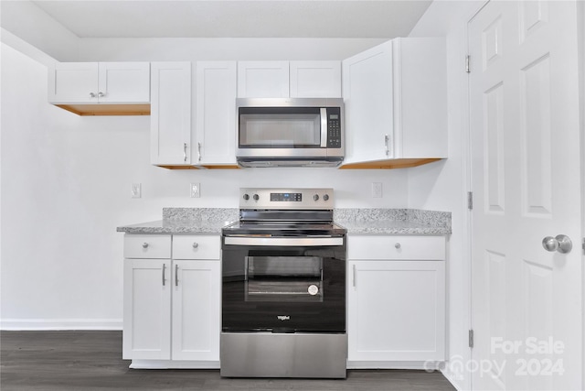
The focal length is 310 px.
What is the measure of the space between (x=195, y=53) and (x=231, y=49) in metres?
0.31

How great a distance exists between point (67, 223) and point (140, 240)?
3.67 ft

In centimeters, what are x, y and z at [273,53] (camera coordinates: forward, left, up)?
(267, 16, 122)

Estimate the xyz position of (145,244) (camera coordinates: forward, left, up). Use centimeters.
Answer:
(199, 94, -32)

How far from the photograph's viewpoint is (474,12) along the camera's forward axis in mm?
1647

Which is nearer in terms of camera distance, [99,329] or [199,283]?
[199,283]

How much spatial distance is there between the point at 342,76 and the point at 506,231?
1.49m

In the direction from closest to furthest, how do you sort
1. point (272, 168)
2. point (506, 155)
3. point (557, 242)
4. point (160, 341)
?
point (557, 242) < point (506, 155) < point (160, 341) < point (272, 168)

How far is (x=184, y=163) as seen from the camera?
2283 millimetres

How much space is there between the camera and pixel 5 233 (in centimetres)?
263

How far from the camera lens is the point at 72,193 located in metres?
2.62

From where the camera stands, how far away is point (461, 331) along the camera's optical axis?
5.88 ft

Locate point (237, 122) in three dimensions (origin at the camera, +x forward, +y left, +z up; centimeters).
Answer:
(222, 39, 52)

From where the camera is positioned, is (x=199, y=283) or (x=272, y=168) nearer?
(x=199, y=283)

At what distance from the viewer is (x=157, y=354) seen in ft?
6.47

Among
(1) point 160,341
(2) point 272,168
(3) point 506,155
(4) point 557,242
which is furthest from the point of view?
(2) point 272,168

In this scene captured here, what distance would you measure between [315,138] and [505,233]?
129cm

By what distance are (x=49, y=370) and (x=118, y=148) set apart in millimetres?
1646

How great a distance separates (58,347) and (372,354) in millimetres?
2275

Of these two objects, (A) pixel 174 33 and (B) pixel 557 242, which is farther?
(A) pixel 174 33

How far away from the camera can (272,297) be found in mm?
1934

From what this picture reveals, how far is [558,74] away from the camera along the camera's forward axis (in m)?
1.10

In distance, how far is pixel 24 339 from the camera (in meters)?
2.45
